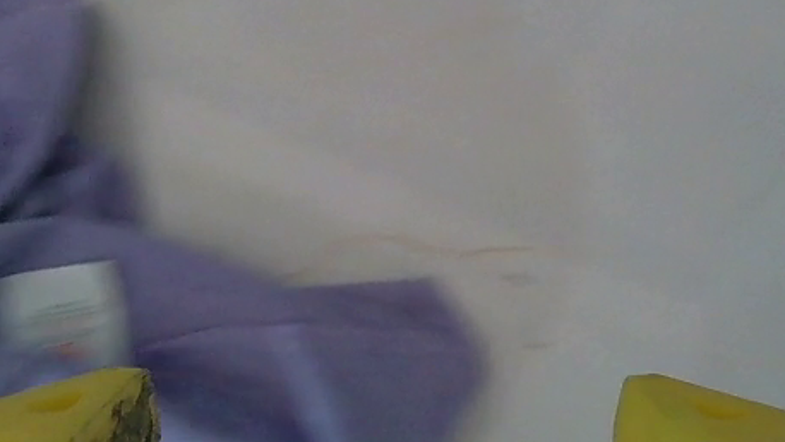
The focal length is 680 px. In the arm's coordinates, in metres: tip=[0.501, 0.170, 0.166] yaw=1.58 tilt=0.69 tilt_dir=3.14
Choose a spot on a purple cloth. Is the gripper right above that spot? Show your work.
Purple cloth: pixel (314, 403)
Going straight down, the gripper lands at: (380, 356)
Offset right in the image ≈ -0.020 m
Offset up in the image ≈ -0.014 m
Image right, in the arm's axes = (cos(yaw), sin(yaw)) = (cos(1.58), sin(1.58)) = (-0.009, 1.000)
Image up, in the arm's axes = (-sin(yaw), cos(yaw)) = (-1.000, -0.009)
Move = offset right × image right + offset up × image up = -0.020 × (-0.009, 1.000) + (-0.014) × (-1.000, -0.009) = (0.014, -0.020) m
Target = tip + move = (0.501, 0.170) + (0.014, -0.020) = (0.515, 0.150) m
Distance to move = √(0.014² + (-0.020)²) = 0.024 m
Lined up (within 0.02 m)? 0.024 ≥ 0.02, so no
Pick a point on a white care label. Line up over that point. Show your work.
White care label: pixel (65, 309)
Going straight down, the gripper lands at: (380, 356)
Offset right in the image ≈ -0.095 m
Offset up in the image ≈ 0.013 m
Image right, in the arm's axes = (cos(yaw), sin(yaw)) = (cos(1.58), sin(1.58)) = (-0.009, 1.000)
Image up, in the arm's axes = (-sin(yaw), cos(yaw)) = (-1.000, -0.009)
Move = offset right × image right + offset up × image up = -0.095 × (-0.009, 1.000) + 0.013 × (-1.000, -0.009) = (-0.012, -0.095) m
Target = tip + move = (0.501, 0.170) + (-0.012, -0.095) = (0.489, 0.075) m
Distance to move = √((-0.012)² + (-0.095)²) = 0.096 m
Lined up already (within 0.02 m)? 0.096 ≥ 0.02, so no
